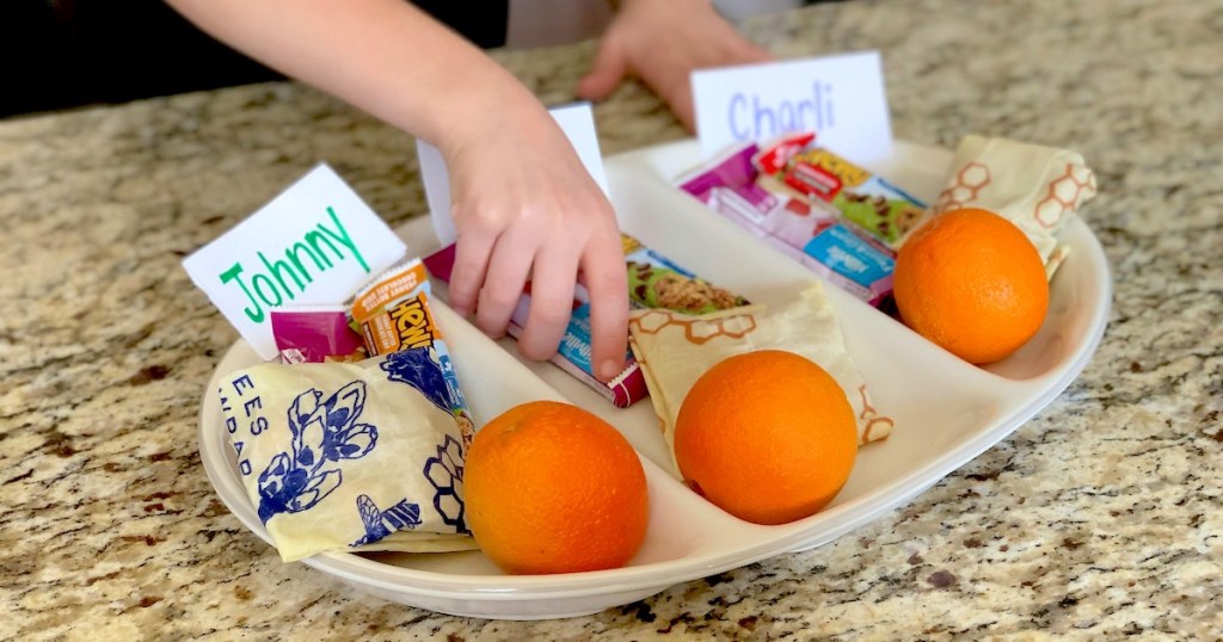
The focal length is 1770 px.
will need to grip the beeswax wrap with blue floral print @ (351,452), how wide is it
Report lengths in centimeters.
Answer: Something like 10.2 cm.
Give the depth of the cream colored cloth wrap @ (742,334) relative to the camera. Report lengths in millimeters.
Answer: I'd say 816 mm.
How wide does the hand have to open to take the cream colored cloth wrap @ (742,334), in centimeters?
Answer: That'd be about 10.1 cm.
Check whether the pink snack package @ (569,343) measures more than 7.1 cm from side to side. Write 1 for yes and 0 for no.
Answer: 0
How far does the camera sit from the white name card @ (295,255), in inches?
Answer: That's 32.9 in.
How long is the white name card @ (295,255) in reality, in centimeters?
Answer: I'd guess 8.8 cm.
